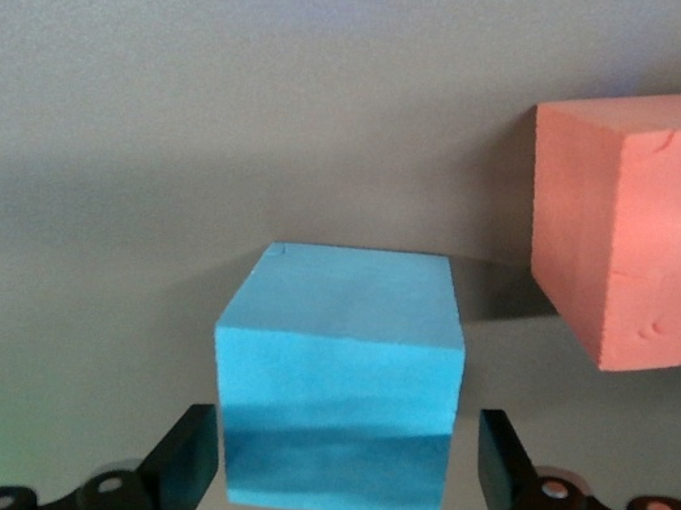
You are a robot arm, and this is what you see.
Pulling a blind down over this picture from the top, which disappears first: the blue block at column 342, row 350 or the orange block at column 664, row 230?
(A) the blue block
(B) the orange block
B
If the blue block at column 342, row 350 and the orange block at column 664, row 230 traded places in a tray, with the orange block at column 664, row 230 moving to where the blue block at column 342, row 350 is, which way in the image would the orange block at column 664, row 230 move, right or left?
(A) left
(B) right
A
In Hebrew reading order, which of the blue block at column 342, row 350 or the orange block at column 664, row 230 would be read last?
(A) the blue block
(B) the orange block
A
